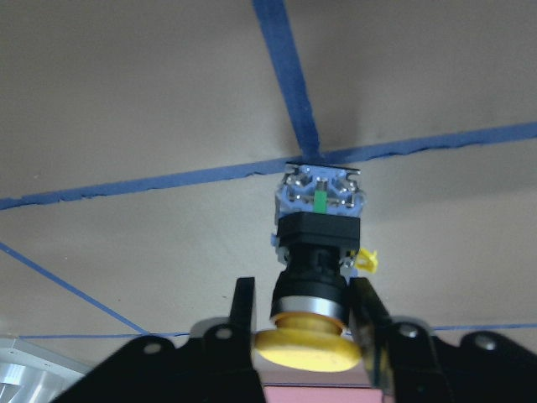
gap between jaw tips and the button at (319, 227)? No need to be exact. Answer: 3 cm
